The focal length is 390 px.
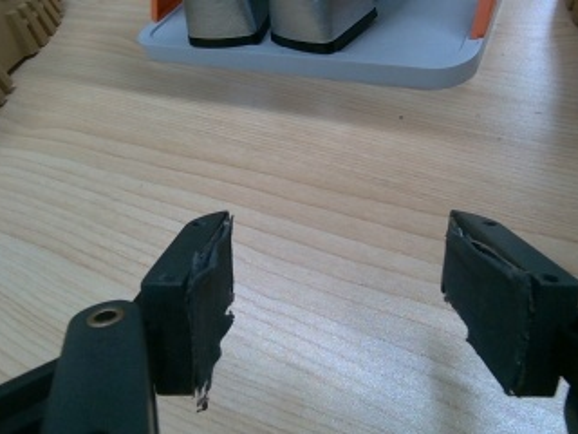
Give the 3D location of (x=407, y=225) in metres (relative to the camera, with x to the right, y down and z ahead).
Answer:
(0.048, 0.003, 0.156)

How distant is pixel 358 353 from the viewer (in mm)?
130

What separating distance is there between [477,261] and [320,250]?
0.08 metres

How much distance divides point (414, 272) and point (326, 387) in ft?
0.17

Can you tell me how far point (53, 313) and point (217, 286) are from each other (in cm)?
12.4

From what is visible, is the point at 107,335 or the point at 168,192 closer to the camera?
the point at 107,335

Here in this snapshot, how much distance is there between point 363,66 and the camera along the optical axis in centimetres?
21.4

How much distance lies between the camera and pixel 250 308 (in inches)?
5.90

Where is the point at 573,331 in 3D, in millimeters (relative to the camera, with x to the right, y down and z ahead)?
(48, 20, 64)

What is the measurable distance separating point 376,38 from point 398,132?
76 mm

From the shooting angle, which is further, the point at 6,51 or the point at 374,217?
the point at 6,51

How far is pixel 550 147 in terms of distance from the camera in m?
0.16

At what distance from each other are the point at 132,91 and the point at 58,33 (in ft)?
0.54

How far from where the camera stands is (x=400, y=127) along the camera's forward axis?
0.19 m

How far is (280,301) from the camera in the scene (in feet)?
0.49

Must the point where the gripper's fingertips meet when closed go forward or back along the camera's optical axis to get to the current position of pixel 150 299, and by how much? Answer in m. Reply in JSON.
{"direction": "back", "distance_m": 0.044}

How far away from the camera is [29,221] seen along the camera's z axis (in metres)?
0.21

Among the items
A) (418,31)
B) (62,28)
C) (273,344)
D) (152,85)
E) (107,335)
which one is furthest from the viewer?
(62,28)

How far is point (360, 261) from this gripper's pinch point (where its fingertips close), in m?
0.04

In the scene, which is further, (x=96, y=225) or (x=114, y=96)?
(x=114, y=96)

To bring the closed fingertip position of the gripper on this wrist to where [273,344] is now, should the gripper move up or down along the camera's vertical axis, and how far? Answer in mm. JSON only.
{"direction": "down", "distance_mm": 39}

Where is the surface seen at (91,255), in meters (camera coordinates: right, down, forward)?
(-0.091, 0.018, 0.185)

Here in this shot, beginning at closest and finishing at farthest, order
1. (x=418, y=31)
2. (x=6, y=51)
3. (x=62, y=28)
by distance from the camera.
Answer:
1. (x=418, y=31)
2. (x=6, y=51)
3. (x=62, y=28)

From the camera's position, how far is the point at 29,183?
0.758ft

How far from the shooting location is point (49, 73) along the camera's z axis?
0.32m

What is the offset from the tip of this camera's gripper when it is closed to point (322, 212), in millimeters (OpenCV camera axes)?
(1, -8, 58)

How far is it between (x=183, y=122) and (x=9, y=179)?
10.8cm
